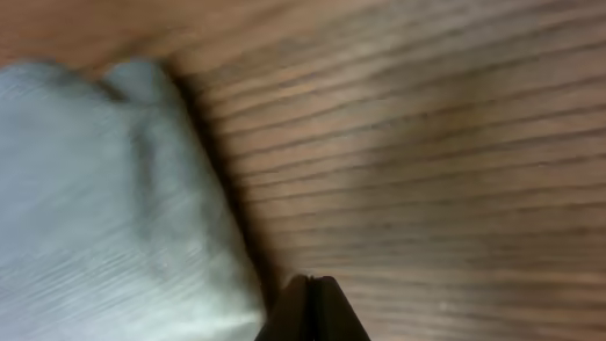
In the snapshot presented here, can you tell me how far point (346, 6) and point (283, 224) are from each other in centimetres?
10.0

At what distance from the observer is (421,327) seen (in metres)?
0.17

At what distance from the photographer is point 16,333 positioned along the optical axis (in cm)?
16.9

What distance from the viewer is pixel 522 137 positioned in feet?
0.46

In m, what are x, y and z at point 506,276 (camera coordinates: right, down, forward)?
(0.084, 0.044, 0.154)

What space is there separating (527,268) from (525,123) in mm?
59

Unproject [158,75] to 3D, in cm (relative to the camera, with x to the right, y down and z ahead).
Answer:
(-6.0, -4.0, 15.7)

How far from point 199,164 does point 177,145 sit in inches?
0.47

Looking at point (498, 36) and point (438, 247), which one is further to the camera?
point (438, 247)

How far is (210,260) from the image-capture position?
0.512 ft

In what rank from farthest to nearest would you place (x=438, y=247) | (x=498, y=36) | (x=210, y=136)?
(x=210, y=136)
(x=438, y=247)
(x=498, y=36)

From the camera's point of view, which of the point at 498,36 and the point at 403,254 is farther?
the point at 403,254

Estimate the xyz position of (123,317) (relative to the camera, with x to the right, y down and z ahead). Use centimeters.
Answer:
(-7.5, 6.1, 16.1)

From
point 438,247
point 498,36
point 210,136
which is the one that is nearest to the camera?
point 498,36

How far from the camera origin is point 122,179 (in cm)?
14.4

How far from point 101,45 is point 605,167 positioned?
0.23m

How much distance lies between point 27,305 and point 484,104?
0.21 m

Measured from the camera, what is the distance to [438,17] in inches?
5.48

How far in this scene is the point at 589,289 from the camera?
146 mm

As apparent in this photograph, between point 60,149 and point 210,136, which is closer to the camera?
point 60,149

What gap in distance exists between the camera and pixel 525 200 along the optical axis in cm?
14.5

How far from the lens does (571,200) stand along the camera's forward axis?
14.0 centimetres

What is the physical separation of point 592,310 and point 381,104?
0.12 meters
